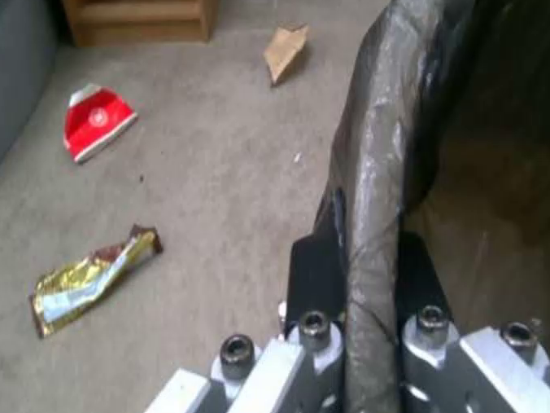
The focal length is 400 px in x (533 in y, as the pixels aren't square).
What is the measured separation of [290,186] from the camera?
0.81 m

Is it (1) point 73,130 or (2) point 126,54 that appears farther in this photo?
(2) point 126,54

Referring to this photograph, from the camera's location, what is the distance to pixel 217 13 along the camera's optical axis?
137.8cm

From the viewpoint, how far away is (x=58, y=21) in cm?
128.3

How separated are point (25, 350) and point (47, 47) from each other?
733 millimetres

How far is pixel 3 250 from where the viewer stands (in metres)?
0.75

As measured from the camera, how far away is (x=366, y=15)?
1.32 meters

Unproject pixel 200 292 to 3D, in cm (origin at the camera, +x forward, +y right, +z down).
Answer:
(66.0, -11.7, 10.4)

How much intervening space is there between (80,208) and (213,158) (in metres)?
0.27

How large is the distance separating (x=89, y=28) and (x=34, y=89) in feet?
1.02

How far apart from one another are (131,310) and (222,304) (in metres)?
0.14

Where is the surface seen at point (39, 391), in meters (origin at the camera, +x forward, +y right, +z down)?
(0.572, -0.316, 0.188)

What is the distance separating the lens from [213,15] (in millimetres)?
1339

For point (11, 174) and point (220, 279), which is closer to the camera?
point (220, 279)

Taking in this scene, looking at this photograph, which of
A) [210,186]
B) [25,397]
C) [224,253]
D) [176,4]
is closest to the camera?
[25,397]

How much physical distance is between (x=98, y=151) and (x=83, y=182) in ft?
0.30

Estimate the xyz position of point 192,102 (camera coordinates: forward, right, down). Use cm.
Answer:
(103.5, -20.2, -19.4)

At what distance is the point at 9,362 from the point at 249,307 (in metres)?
0.34

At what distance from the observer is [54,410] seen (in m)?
0.55

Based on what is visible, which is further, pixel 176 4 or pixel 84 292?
pixel 176 4

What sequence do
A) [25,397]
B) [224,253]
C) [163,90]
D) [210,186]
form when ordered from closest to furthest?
[25,397] < [224,253] < [210,186] < [163,90]

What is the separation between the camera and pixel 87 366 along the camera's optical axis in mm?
592

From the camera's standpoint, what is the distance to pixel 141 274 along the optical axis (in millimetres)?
692
